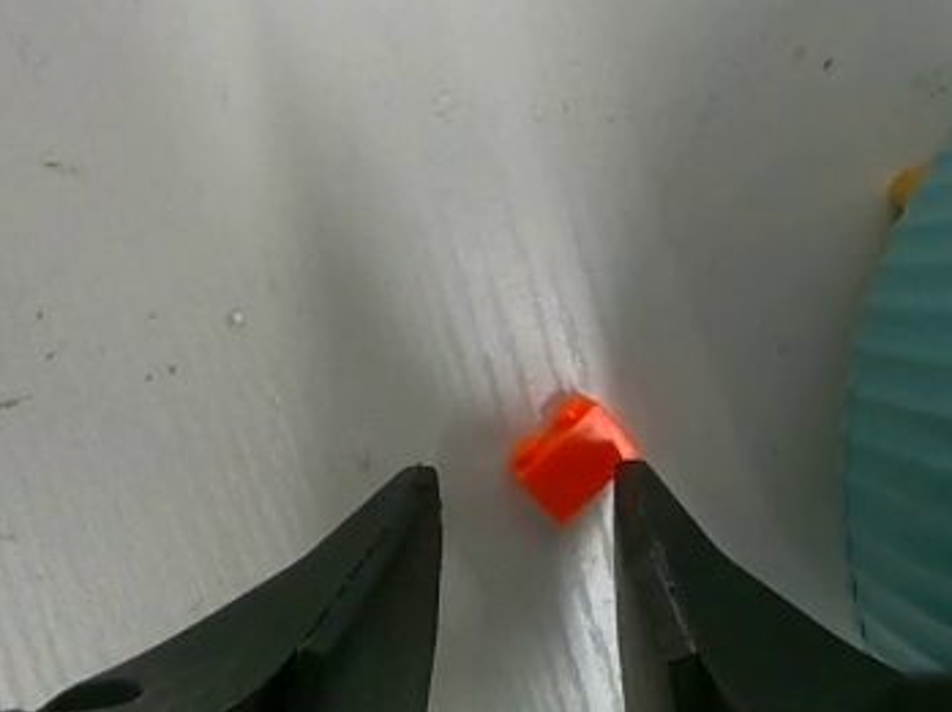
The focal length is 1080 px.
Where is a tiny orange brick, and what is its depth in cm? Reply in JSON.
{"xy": [571, 454], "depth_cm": 15.4}
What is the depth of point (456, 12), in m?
0.149
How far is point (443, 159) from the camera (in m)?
0.150
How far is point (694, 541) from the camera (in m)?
0.110
